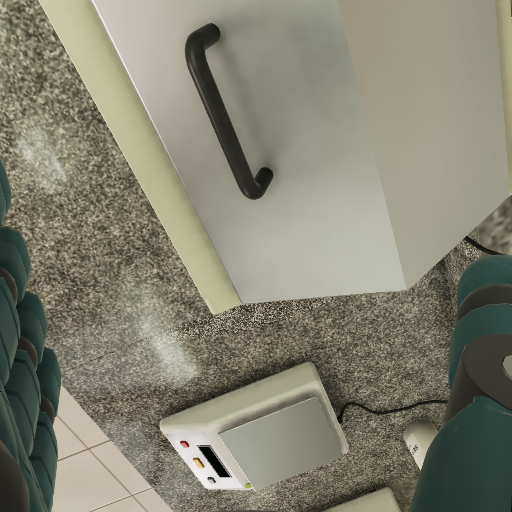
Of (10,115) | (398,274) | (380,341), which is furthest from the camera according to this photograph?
(380,341)

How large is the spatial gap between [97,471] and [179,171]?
2.30m

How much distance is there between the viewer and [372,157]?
0.29 m

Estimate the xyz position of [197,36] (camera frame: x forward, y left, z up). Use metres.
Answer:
(0.253, 0.033, 0.126)

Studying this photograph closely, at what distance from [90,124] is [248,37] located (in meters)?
0.35

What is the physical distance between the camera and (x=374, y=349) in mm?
820

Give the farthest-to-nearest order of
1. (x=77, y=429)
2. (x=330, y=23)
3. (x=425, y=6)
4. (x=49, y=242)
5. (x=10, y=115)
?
(x=77, y=429), (x=49, y=242), (x=10, y=115), (x=425, y=6), (x=330, y=23)

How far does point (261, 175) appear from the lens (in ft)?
1.03

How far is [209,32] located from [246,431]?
2.138 feet

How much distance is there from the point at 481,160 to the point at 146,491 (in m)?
2.49

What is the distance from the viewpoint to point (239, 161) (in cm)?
28.2

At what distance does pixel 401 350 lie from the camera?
832mm

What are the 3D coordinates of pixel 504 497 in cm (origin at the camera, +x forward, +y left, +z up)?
(7.9, -4.4, -4.3)

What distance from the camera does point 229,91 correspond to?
297 millimetres

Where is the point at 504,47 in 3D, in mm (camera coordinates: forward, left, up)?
(362, -204, 171)

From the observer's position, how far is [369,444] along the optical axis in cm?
95.3

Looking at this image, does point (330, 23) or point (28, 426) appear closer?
point (28, 426)

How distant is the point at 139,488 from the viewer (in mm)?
2315

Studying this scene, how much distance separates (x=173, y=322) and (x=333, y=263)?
1.403 feet

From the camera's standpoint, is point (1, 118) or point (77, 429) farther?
point (77, 429)

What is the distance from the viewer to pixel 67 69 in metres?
0.53

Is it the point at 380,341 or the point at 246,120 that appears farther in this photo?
the point at 380,341

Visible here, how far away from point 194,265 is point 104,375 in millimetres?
439
